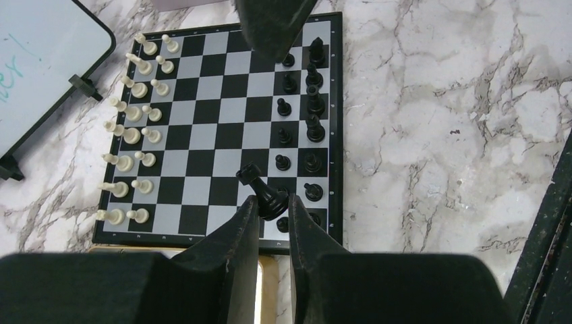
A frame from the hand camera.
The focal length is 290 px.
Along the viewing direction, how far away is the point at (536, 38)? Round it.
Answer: 12 inches
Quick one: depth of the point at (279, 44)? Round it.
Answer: 4 inches
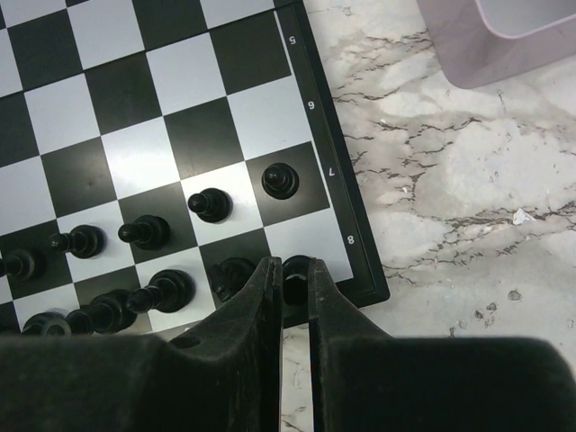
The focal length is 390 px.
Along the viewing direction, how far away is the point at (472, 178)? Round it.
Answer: 7 inches
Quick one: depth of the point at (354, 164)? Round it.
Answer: 7 inches
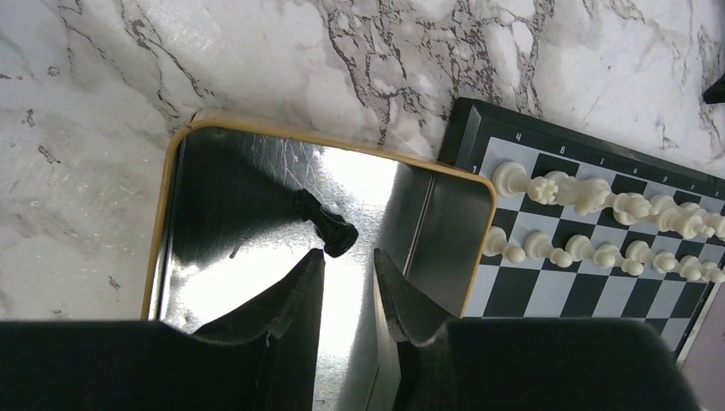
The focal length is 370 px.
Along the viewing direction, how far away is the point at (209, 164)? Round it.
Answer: 6 inches
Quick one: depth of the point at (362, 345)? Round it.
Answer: 8 inches
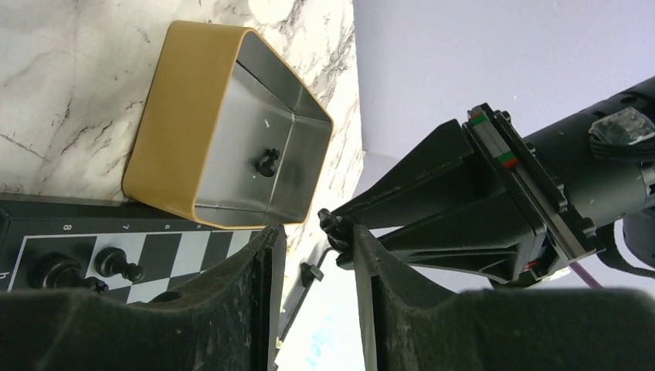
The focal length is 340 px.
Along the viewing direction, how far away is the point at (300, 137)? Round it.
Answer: 15 inches
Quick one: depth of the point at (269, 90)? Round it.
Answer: 12 inches
